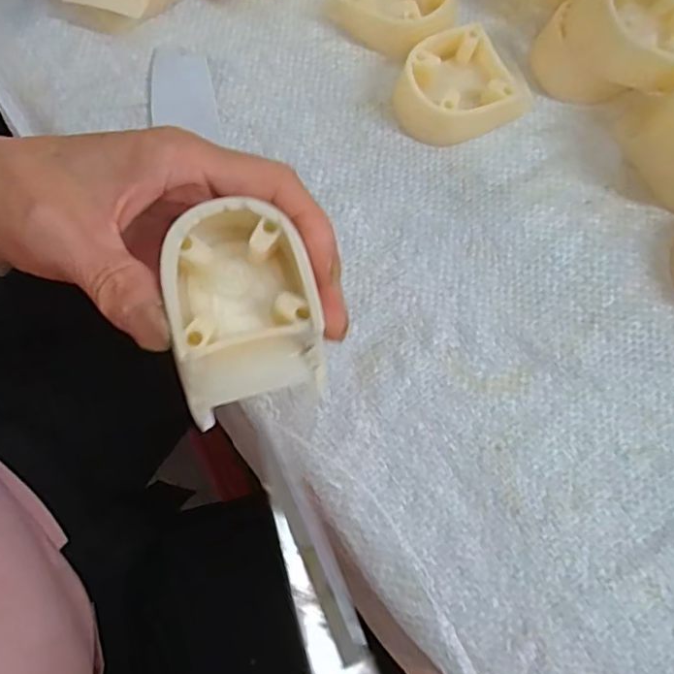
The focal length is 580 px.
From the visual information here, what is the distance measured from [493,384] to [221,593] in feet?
0.688

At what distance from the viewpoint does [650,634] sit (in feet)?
0.777

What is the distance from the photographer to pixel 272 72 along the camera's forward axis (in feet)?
0.938

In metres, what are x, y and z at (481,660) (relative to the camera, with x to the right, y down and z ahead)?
(0.056, 0.125, 0.235)

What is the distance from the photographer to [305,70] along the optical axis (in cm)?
28.7

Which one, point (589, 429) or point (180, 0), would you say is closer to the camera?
point (589, 429)

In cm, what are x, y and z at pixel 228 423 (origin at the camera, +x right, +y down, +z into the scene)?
(-5.9, 4.7, 31.9)

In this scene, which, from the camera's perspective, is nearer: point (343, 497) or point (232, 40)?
point (343, 497)

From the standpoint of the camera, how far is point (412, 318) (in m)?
0.260

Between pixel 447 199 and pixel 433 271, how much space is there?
36mm

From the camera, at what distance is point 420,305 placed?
0.859 ft

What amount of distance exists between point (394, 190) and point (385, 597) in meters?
0.176

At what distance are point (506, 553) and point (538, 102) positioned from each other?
20.8 cm

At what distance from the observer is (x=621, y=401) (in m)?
0.256

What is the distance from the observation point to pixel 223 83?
0.928ft

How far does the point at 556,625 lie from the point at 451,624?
0.133ft

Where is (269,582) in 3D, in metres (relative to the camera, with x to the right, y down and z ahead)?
(-0.041, 0.146, 0.356)

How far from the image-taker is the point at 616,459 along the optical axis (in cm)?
25.1

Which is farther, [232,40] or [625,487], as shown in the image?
[232,40]

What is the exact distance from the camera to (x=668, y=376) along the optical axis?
25.7 centimetres

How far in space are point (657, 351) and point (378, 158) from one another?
0.498ft
